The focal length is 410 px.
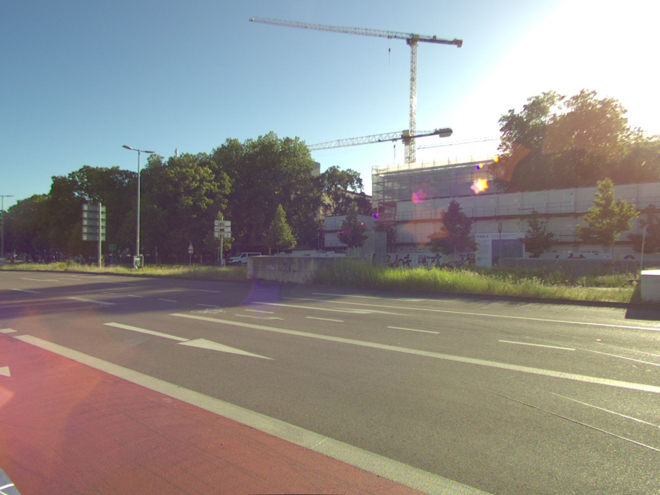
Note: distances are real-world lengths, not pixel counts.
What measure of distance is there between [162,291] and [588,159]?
54.3 meters

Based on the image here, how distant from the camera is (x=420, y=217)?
2097 inches

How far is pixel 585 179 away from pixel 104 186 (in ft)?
245

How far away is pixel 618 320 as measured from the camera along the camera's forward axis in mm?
8363

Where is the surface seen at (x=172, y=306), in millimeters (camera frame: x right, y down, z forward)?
(-4387, 1599, 11132)

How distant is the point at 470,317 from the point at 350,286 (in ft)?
21.9

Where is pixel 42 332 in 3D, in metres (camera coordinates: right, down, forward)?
(-5.57, 1.60, 7.58)

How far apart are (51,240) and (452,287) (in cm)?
8127

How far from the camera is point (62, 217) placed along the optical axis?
2969 inches

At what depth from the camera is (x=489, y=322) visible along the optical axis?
27.2 feet

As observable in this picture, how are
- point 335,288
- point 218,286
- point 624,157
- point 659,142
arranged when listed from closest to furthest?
point 335,288 → point 218,286 → point 624,157 → point 659,142

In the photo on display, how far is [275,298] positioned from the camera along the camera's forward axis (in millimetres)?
12959

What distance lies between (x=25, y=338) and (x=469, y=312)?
8917mm

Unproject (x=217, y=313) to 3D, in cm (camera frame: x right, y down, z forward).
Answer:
(-275, 156, 985)

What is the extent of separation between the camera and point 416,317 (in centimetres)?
904

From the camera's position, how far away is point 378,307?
10.5m

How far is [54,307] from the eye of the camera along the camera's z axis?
1111 cm

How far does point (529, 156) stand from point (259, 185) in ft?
142

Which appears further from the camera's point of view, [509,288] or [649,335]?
[509,288]

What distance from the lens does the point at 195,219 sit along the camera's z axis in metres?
70.4

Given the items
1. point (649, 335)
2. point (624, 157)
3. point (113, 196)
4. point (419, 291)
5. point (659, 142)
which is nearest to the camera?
point (649, 335)

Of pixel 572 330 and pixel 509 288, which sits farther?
pixel 509 288

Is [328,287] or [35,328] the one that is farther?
[328,287]
